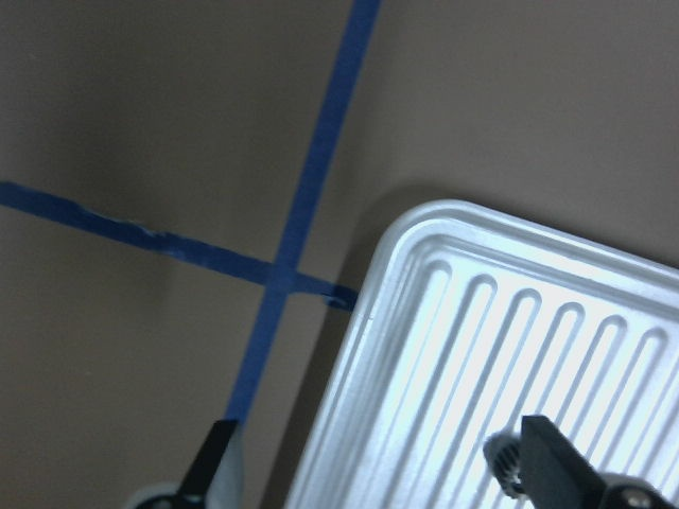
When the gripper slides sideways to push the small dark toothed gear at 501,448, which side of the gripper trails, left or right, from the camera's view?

Left

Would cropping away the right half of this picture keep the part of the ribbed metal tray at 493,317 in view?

No

